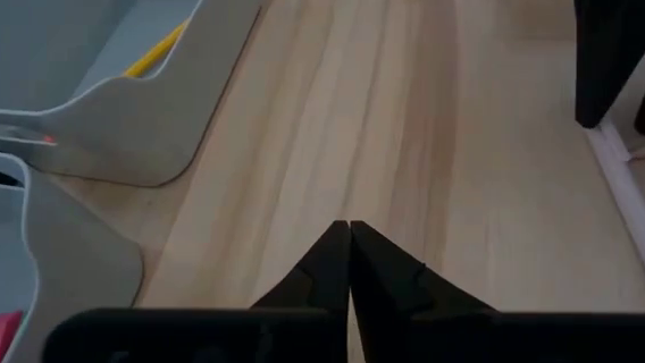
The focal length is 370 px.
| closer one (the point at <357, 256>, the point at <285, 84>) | the point at <357, 256> |
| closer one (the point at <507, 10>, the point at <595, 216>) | the point at <595, 216> |
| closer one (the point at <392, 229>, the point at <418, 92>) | the point at <392, 229> |
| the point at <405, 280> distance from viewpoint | 7 centimetres |
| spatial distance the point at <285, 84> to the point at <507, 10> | 15 centimetres |
